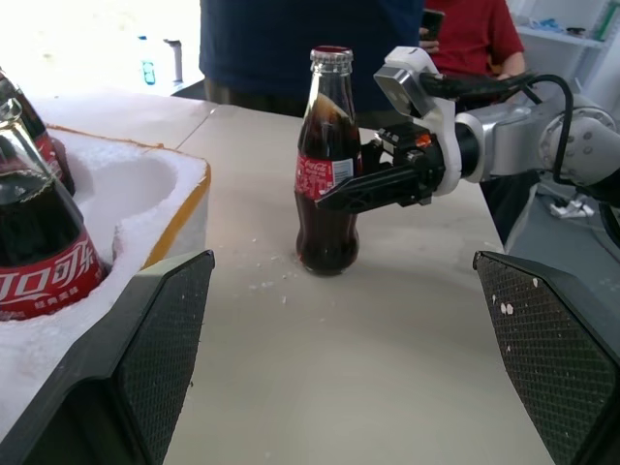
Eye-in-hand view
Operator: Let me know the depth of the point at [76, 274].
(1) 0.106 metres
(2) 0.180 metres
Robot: 2
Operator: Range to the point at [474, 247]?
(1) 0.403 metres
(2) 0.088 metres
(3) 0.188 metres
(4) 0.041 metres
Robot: 1
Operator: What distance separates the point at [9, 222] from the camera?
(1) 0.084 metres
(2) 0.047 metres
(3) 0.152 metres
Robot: 3
